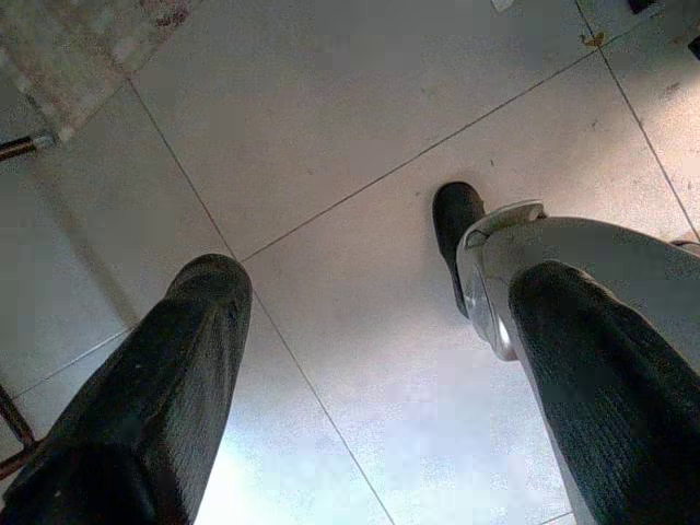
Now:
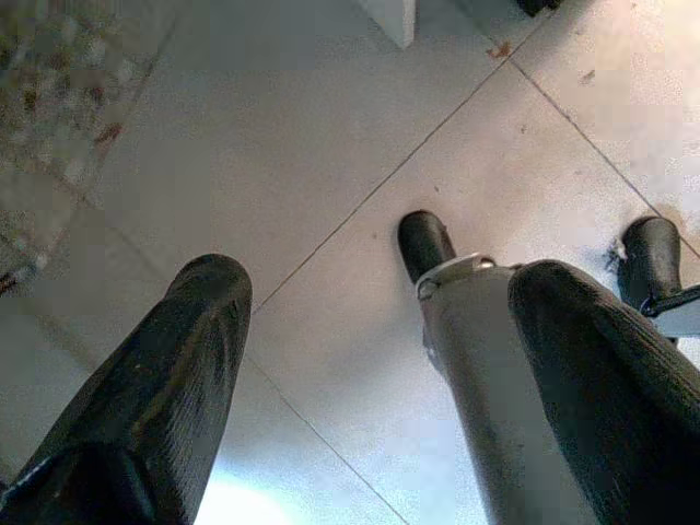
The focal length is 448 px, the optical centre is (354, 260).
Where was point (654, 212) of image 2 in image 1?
[696, 238]
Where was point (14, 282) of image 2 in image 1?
[33, 148]
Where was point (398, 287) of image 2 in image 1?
[425, 248]
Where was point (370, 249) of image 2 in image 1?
[408, 206]
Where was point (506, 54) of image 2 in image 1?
[598, 44]
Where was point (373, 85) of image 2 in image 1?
[457, 41]
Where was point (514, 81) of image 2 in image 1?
[598, 74]
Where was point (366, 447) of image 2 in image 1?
[350, 402]
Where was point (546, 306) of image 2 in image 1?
on the gripper
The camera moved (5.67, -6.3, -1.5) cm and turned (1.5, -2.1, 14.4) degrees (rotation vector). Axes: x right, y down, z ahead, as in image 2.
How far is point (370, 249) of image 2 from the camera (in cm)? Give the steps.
In image 1: (408, 206)
Lens distortion: small
Without the rotation = (408, 206) rotated by (-1.5, 2.1, -14.4) degrees = (411, 204)
Disparity in y = 204 - 249 = -45 px
Pixels from centre = 204 - 260 = -56 px
Depth = (focal length * move down - pixels from centre * move ahead) / disparity = (448 * (-6.3) - (-56) * (-1.5)) / (-45) = (-2822.4 - 84) / (-45) = -2906.4 / (-45) = 64.6 cm
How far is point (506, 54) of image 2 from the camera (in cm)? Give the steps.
In image 1: (598, 44)
Lens distortion: small
Without the rotation = (598, 44) rotated by (-1.5, 2.1, -14.4) degrees = (555, -1)
Disparity in y = -1 - 54 = -55 px
Pixels from centre = -1 - 260 = -261 px
Depth = (focal length * move down - pixels from centre * move ahead) / disparity = (448 * (-6.3) - (-261) * (-1.5)) / (-55) = (-2822.4 - 391.5) / (-55) = -3213.9 / (-55) = 58.4 cm
